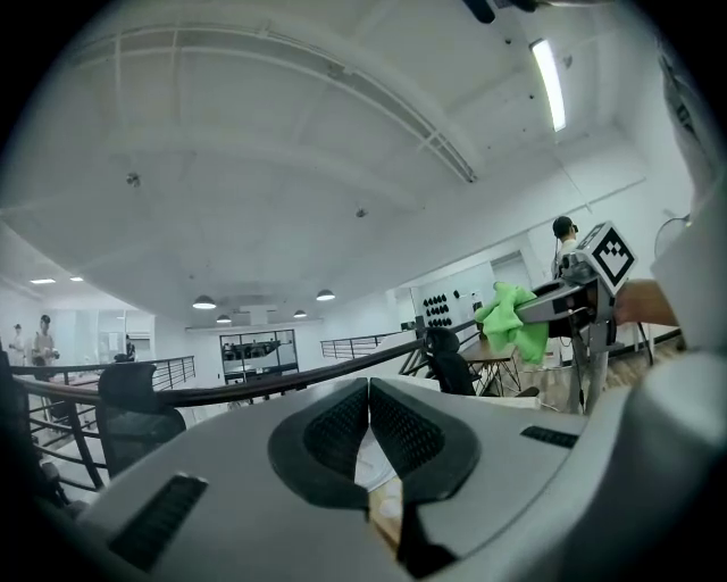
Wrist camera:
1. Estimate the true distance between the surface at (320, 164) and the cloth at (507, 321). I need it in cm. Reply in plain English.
Measured in 3D, the distance from the surface at (320, 164) to the cloth at (507, 321) is 292 cm.
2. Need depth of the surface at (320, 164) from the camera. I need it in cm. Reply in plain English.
The distance between the lens and the surface at (320, 164) is 218 cm.
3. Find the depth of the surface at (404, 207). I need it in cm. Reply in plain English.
The surface at (404, 207) is at a depth of 334 cm.
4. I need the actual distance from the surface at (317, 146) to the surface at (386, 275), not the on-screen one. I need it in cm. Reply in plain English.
Taking depth into account, the surface at (317, 146) and the surface at (386, 275) are 317 cm apart.
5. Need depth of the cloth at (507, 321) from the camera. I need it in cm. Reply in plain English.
From the lens, the cloth at (507, 321) is about 19 cm away.
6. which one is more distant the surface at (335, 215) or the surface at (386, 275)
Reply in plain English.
For the surface at (335, 215) versus the surface at (386, 275), the deeper object is the surface at (386, 275).
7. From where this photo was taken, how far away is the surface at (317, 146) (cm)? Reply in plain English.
The distance from the camera to the surface at (317, 146) is 189 cm.
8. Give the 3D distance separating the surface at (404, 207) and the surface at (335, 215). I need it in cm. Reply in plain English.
In the real scene, the surface at (404, 207) and the surface at (335, 215) are separated by 146 cm, point to point.
